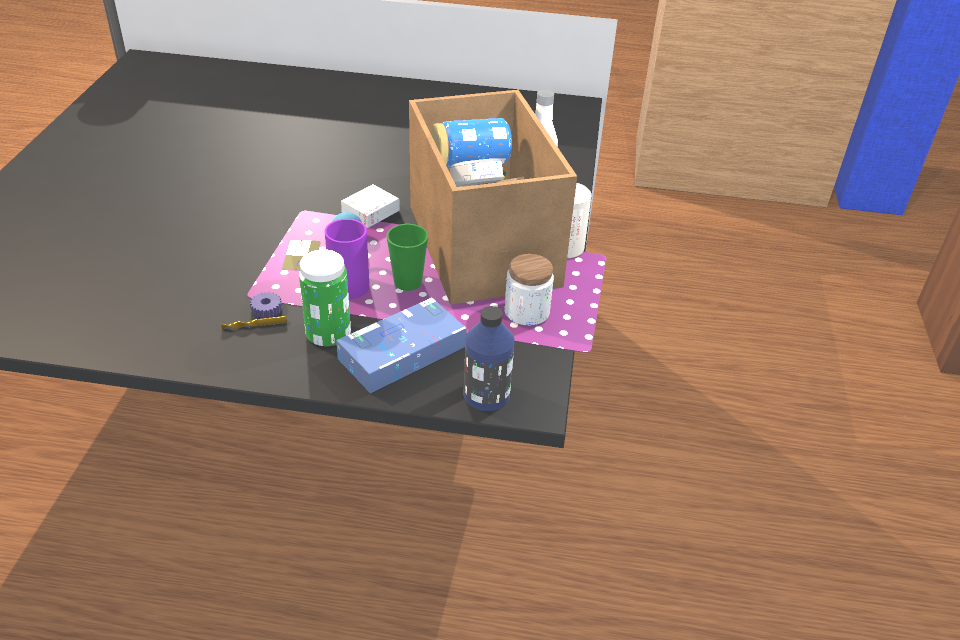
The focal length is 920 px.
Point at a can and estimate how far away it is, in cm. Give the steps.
Pixel: (476, 172)
Endpoints: (451, 176), (501, 168)
Size in the image = sqrt((501 - 451)**2 + (176 - 168)**2) = 51 px
Physical size ~ 8.2 cm
Depth = focal length * physical size / size in the image = 920 * 8.2 / 51 = 147.9 cm
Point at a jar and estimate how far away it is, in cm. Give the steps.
Pixel: (473, 140)
Endpoints: (436, 145), (511, 139)
Size in the image = sqrt((511 - 436)**2 + (145 - 139)**2) = 75 px
Physical size ~ 13.0 cm
Depth = focal length * physical size / size in the image = 920 * 13.0 / 75 = 159.5 cm
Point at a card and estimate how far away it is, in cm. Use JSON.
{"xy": [297, 252], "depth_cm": 161.0}
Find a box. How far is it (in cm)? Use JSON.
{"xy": [371, 205], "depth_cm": 168.3}
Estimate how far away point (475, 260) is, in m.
1.472
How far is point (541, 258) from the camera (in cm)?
146.0
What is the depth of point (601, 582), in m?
1.837
